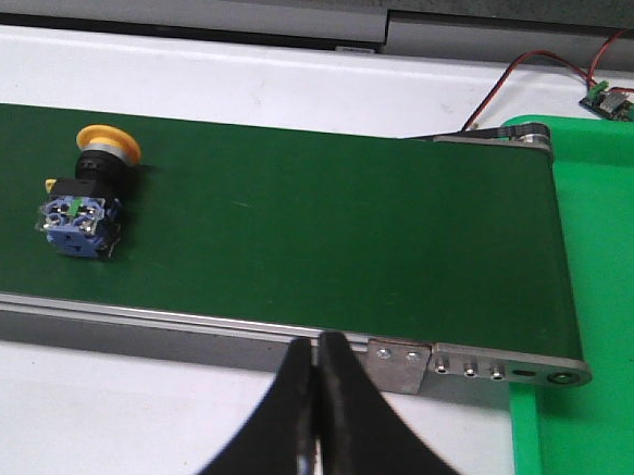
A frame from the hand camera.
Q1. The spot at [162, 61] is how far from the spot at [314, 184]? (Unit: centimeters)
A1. 27.3 cm.

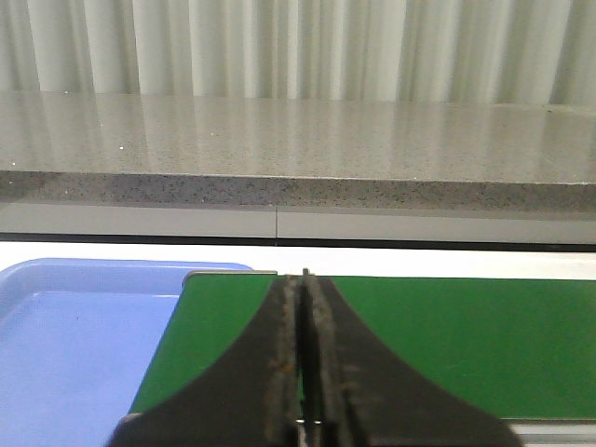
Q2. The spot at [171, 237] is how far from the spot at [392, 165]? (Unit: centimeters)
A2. 30.8 cm.

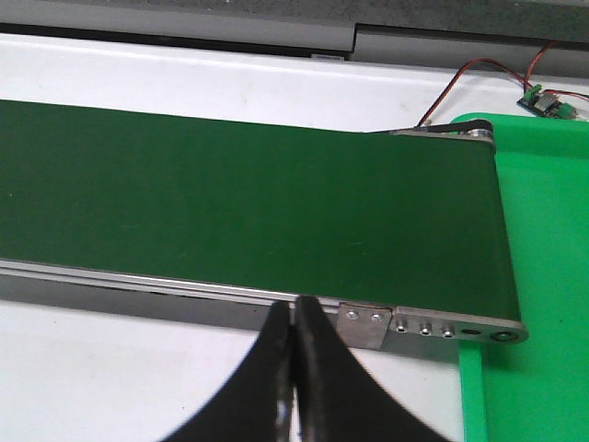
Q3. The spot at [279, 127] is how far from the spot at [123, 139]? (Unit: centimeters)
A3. 12.6 cm.

